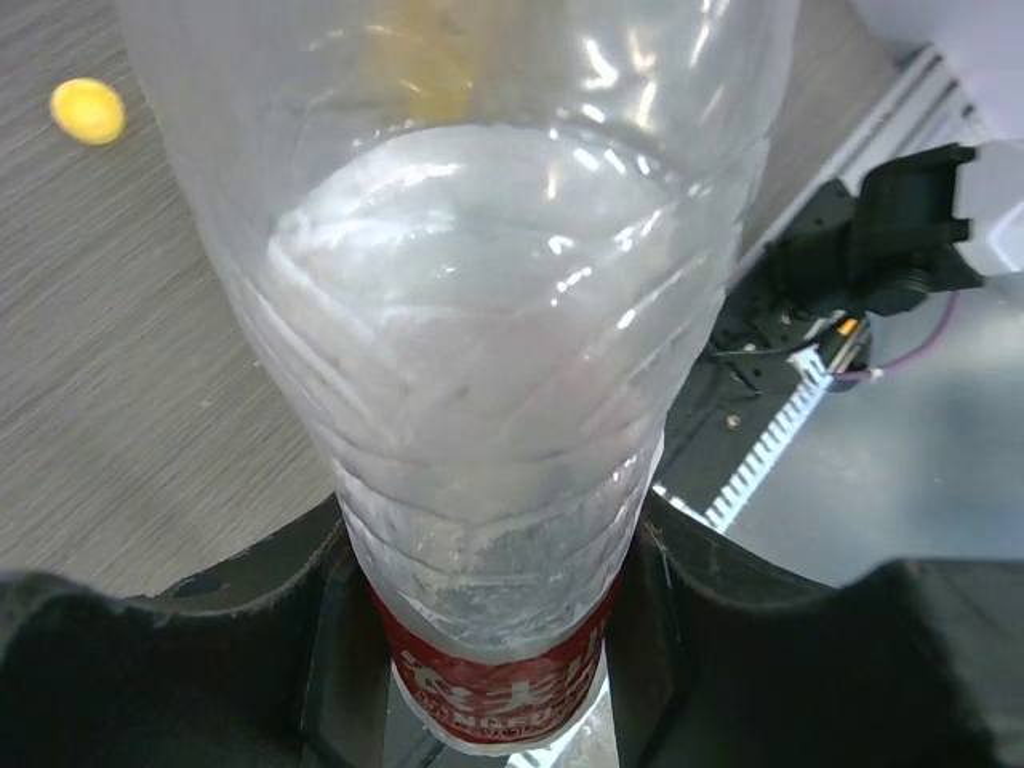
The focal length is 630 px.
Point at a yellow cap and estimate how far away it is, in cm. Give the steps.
Location: (87, 108)
Edge pixels: (87, 79), (87, 143)
Span in the image = 143 - 79 = 64 px
Actual span ~ 3.2 cm
Depth = focal length * actual span / span in the image = 630 * 3.2 / 64 = 31.5 cm
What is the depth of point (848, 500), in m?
0.51
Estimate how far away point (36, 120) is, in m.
0.32
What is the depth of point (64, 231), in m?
0.32
